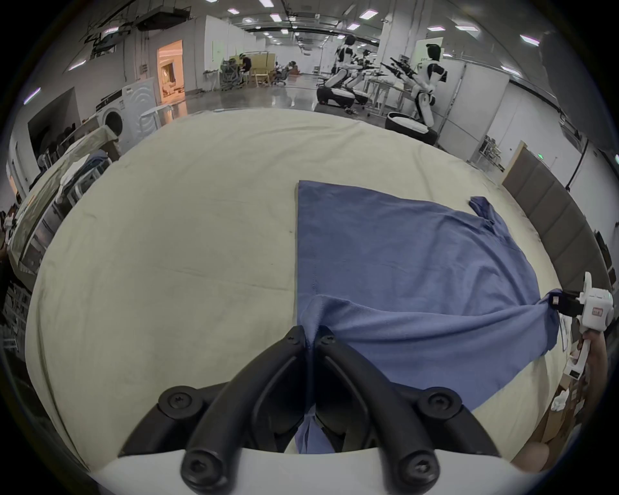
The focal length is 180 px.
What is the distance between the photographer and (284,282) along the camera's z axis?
178mm

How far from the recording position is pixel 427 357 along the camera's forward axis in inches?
5.23

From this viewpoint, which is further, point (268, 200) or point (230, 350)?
point (268, 200)

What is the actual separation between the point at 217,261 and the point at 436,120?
398.0 centimetres

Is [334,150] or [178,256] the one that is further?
[334,150]

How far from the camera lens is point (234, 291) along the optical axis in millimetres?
166

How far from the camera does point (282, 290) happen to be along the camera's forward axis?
17.3 cm

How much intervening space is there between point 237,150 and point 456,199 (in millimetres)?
541

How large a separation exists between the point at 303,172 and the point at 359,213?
12.9 cm

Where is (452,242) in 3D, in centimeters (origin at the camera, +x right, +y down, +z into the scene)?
(24.2, -1.0, 25.0)

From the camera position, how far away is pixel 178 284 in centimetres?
15.9

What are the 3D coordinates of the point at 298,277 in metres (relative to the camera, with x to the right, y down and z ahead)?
(-0.012, 0.030, 0.184)

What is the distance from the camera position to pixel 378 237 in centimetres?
23.3

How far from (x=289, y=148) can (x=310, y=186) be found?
153 mm

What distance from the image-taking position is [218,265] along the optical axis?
18.0 centimetres

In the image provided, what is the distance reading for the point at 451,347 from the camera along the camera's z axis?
13.7 cm

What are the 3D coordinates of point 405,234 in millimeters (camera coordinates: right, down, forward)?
(140, -20, 244)

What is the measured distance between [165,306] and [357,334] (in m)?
0.19

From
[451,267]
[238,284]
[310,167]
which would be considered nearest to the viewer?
[238,284]

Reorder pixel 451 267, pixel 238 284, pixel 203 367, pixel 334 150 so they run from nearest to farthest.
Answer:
pixel 203 367 < pixel 238 284 < pixel 451 267 < pixel 334 150

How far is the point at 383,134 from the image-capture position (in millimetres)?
571

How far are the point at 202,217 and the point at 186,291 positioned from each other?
0.11 m

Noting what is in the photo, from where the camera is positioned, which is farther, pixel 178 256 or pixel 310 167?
pixel 310 167
